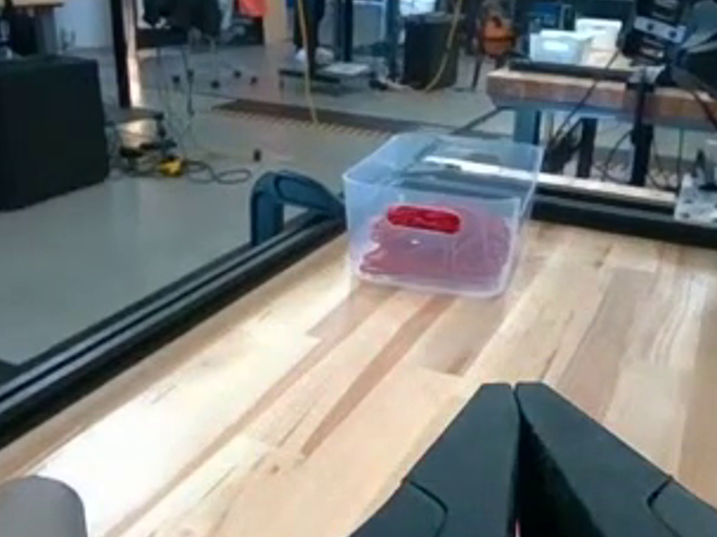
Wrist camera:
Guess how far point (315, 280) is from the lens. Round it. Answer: 61 centimetres.
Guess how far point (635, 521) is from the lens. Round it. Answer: 6 centimetres.
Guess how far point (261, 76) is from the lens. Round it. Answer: 533 centimetres.
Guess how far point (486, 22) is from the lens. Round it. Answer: 488 centimetres.
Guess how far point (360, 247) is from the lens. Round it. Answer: 60 centimetres.
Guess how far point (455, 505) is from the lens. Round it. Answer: 7 centimetres.
